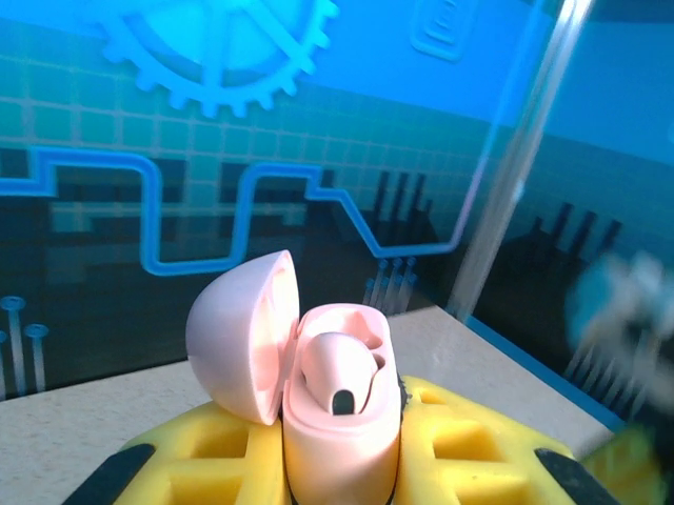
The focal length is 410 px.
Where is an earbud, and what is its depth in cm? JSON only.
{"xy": [338, 365], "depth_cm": 6.6}
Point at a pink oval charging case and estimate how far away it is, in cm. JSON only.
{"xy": [246, 336], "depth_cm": 6.1}
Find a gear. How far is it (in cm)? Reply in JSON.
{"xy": [124, 46], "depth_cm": 39.7}
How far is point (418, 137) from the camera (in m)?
0.667
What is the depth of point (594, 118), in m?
0.702
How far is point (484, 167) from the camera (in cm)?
79.8
